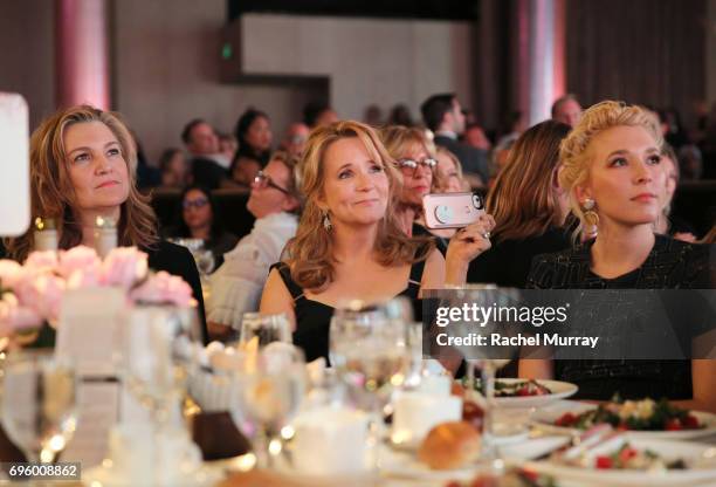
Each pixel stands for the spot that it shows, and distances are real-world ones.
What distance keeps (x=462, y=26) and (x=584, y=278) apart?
18013mm

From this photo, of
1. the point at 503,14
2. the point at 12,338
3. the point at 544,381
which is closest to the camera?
the point at 12,338

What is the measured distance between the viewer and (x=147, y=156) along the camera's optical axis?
2291 centimetres

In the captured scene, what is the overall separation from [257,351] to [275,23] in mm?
18084

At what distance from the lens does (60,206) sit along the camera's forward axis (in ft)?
19.7

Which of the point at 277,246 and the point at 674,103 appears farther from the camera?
the point at 674,103

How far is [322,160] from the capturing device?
6.11 m

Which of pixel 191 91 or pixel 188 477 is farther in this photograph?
pixel 191 91

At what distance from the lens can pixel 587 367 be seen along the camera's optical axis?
506 centimetres

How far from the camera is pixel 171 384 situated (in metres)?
2.90

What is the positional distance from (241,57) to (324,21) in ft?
3.36

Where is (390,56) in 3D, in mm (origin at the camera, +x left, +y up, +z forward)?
(-331, 1920, 22480)

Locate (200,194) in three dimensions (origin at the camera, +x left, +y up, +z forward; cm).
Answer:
(82, 25, 1134)

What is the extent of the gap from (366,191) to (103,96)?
1268cm

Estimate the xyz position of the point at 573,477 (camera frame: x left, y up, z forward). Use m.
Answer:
(-0.29, -0.32, 2.97)

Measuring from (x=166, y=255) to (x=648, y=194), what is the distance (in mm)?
1766

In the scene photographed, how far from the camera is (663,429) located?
361 centimetres

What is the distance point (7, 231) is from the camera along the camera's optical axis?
10.7 ft

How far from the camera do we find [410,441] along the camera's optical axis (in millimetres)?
3250

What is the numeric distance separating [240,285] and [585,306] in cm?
289

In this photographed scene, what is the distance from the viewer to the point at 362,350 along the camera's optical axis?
10.6ft

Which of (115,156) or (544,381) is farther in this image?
(115,156)

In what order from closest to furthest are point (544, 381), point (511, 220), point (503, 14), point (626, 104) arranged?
point (544, 381)
point (626, 104)
point (511, 220)
point (503, 14)
